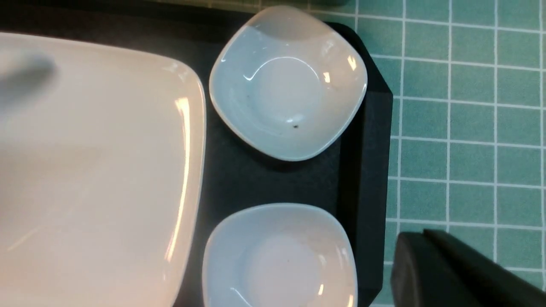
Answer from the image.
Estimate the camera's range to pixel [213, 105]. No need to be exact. Depth: 0.33 m.
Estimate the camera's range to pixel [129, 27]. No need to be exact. Depth: 0.36 m.
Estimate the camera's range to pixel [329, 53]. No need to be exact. Depth: 0.36 m.
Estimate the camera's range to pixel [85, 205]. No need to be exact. Depth: 0.34 m.
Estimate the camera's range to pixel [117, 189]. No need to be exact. Depth: 0.34 m.
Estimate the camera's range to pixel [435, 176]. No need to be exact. Depth: 0.37 m.
